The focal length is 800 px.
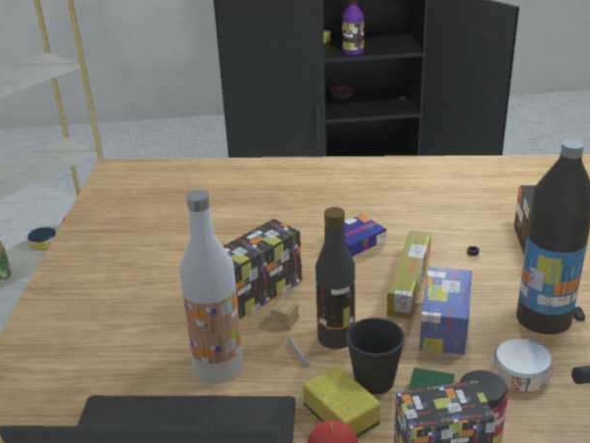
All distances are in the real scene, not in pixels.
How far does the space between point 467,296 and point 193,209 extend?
1.487ft

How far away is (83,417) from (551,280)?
71.1cm

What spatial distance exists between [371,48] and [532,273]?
1.629 metres

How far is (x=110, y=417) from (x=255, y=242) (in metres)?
0.366

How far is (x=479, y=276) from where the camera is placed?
138.3 centimetres

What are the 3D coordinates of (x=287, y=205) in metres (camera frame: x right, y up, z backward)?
(-0.015, 0.033, -1.619)

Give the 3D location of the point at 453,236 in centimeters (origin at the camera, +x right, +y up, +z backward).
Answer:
(29.8, -2.9, -149.6)

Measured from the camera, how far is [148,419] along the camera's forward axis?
1.107 meters

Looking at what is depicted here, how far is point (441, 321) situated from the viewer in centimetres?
118.9

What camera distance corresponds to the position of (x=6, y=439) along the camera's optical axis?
34.15 inches

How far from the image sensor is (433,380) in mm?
1130

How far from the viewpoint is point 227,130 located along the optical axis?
271.7cm

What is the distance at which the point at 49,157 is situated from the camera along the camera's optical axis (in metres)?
2.352

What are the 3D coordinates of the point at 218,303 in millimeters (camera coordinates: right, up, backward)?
(-107, -114, -1106)

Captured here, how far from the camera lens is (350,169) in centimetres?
174.1

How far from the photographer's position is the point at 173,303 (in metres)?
1.354
